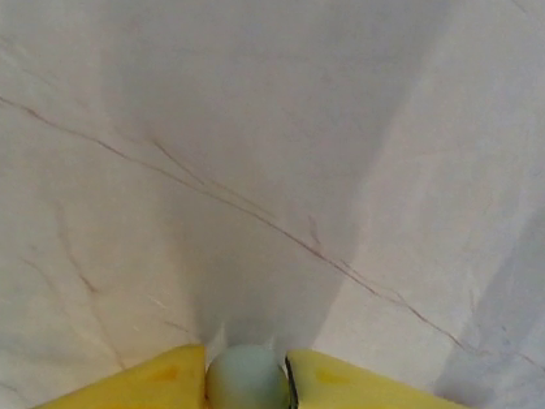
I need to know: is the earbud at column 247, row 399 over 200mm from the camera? no
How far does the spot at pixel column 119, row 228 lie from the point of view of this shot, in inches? 3.1in
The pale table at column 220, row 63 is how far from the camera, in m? 0.073m
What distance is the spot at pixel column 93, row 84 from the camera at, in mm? 67mm
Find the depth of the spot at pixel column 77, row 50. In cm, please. 6.5cm
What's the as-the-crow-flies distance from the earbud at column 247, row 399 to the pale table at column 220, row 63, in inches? 2.1in
